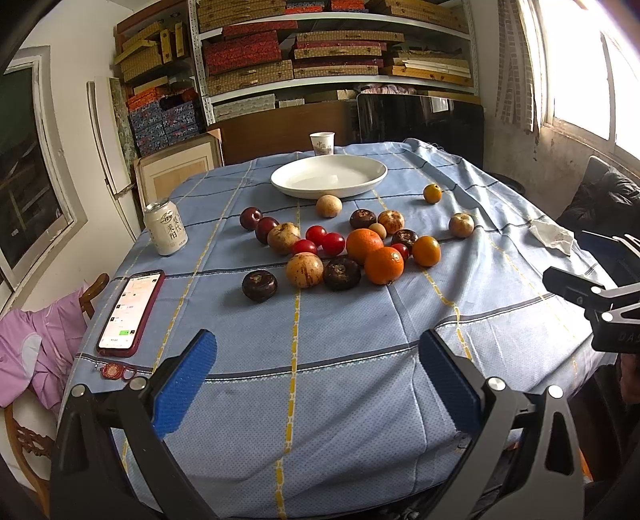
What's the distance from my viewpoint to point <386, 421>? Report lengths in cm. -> 14.0 cm, roughly.
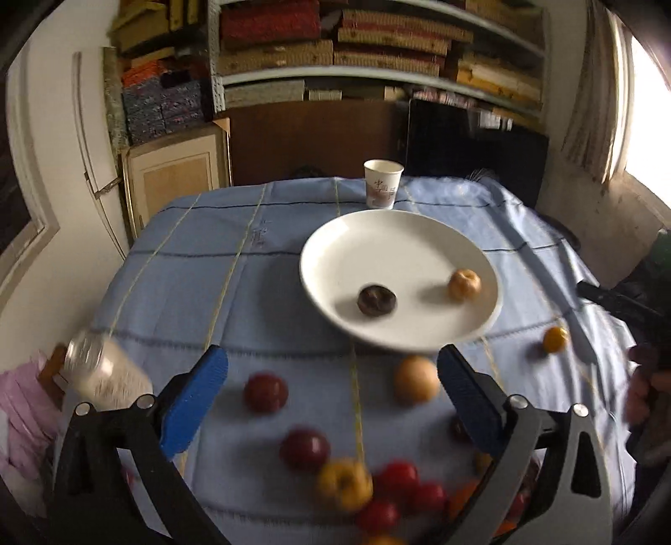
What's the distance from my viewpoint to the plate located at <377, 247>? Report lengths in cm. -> 37.5 cm, roughly.
